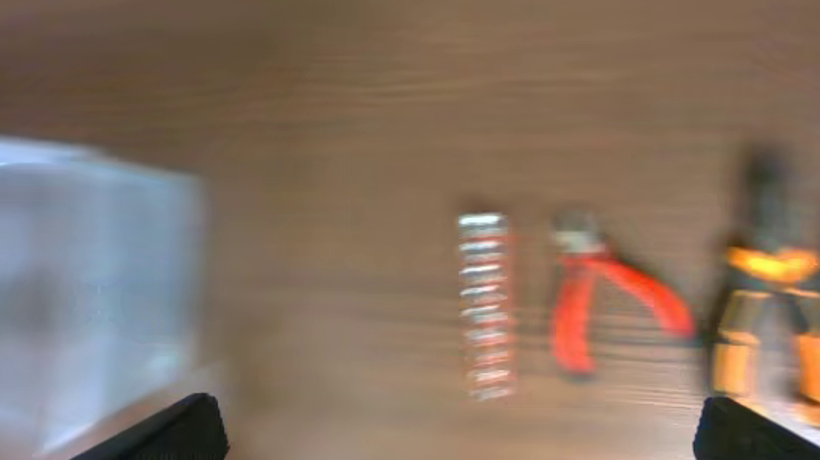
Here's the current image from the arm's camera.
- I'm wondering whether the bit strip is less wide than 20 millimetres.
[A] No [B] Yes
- A
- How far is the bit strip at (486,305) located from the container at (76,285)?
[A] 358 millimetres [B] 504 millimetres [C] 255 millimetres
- A
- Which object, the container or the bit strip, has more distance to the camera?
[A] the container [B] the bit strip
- A
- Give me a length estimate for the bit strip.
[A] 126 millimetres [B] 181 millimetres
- A
